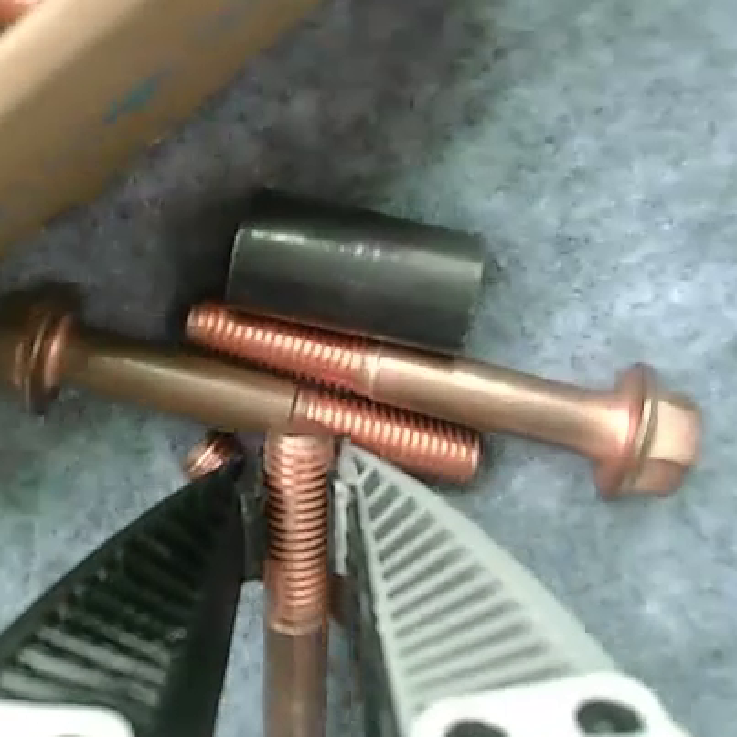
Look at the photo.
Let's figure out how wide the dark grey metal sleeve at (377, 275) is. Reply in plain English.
It measures about 17 millimeters.
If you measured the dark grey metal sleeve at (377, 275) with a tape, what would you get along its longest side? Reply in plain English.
I'd guess 33 millimeters.
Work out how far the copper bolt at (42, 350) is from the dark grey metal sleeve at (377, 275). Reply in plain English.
Roughly 50 millimeters in a straight line.
